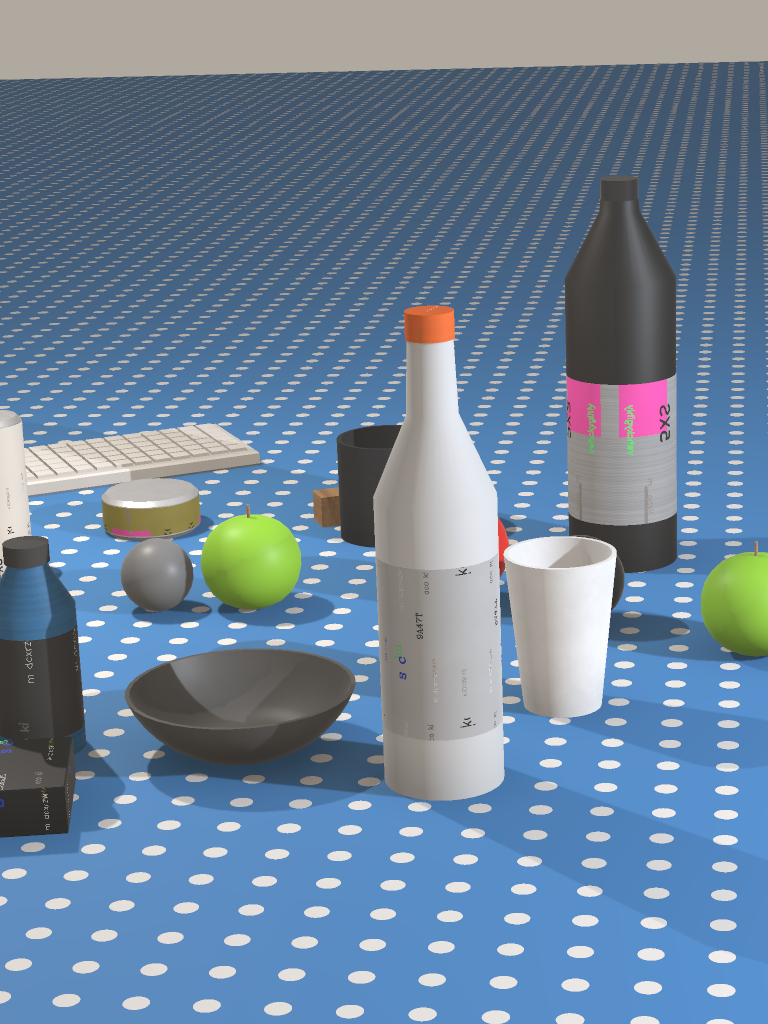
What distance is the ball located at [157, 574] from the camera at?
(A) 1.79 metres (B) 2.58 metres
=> (A) 1.79 metres
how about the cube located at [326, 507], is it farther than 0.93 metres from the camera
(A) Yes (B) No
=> (A) Yes
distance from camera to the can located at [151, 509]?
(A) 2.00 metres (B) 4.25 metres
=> (A) 2.00 metres
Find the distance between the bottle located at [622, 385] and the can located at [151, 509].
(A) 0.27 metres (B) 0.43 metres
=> (B) 0.43 metres
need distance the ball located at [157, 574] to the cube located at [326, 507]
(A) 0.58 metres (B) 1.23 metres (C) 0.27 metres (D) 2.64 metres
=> (C) 0.27 metres
